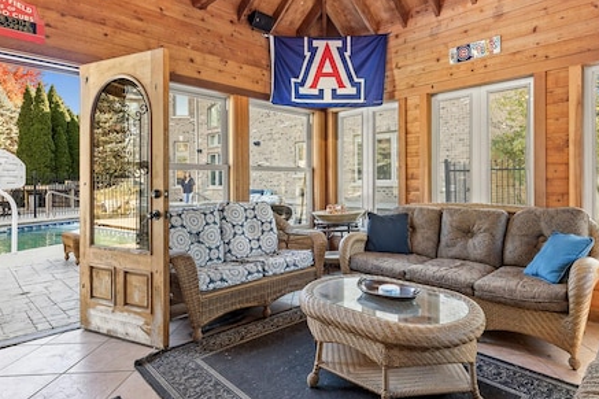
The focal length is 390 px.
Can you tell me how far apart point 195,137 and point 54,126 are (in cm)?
971

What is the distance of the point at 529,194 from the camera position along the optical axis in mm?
3652

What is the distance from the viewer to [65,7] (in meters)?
3.46

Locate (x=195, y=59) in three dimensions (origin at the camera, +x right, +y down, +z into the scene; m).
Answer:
(-1.09, -1.51, 4.32)

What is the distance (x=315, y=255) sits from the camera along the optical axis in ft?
12.8

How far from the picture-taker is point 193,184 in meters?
4.64

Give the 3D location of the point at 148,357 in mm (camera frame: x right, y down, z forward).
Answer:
(-991, 1059, 2816)

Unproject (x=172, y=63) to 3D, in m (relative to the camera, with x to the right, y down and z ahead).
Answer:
(-1.26, -1.39, 4.13)

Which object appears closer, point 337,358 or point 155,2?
point 337,358

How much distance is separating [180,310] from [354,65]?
337cm

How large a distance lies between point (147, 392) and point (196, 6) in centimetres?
370

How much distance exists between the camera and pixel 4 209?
36.1 feet

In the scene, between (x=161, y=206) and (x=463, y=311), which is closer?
(x=463, y=311)

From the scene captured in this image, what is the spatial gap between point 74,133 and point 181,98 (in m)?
9.79

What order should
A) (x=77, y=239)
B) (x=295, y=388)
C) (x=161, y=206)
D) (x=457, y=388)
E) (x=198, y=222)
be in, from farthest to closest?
(x=77, y=239), (x=198, y=222), (x=161, y=206), (x=295, y=388), (x=457, y=388)

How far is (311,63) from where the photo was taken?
15.8 feet

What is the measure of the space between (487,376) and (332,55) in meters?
3.86

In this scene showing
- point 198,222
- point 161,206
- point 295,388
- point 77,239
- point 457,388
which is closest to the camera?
point 457,388

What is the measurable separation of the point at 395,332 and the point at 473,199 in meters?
2.76

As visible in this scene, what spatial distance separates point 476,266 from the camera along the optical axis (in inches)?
123

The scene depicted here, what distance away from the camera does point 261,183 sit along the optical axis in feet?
17.3

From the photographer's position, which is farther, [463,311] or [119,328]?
[119,328]

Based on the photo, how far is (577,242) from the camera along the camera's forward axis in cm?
256
